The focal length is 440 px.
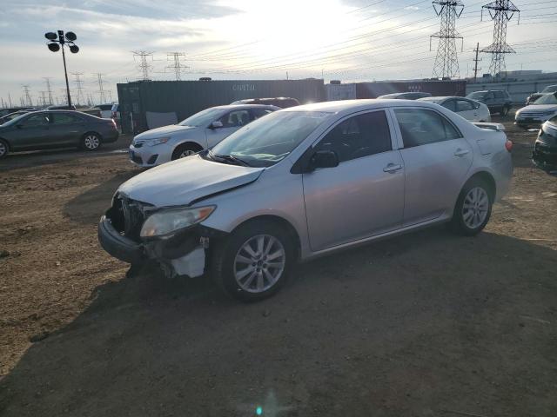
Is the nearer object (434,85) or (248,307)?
(248,307)

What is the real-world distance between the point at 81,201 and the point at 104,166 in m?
4.68

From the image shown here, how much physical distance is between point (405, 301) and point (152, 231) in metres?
2.18

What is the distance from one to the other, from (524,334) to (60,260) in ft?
15.0

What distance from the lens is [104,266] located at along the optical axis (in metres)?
4.68

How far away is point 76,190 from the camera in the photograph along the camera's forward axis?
886cm

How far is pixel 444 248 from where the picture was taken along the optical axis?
4.86 metres

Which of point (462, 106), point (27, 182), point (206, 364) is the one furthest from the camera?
point (462, 106)

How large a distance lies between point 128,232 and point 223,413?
77.3 inches

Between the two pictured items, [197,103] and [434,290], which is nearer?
[434,290]

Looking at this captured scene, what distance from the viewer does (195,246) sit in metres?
3.43

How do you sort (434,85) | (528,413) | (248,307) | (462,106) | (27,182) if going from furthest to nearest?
1. (434,85)
2. (462,106)
3. (27,182)
4. (248,307)
5. (528,413)

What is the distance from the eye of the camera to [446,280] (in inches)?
161

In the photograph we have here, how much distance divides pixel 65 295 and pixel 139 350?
1341 mm

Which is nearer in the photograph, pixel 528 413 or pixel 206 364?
pixel 528 413

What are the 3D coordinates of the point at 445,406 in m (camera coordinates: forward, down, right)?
(2.47, 1.12, 0.94)

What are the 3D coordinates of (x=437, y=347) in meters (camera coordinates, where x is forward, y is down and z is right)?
(3.04, 0.97, 1.11)

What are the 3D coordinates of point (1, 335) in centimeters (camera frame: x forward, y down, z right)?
(339, 99, -215)

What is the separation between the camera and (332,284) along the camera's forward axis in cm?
407

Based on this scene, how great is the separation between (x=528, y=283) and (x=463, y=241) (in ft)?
3.76

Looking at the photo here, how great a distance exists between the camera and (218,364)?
9.61 ft

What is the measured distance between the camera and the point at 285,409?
2480 millimetres

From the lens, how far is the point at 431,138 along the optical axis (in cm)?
477
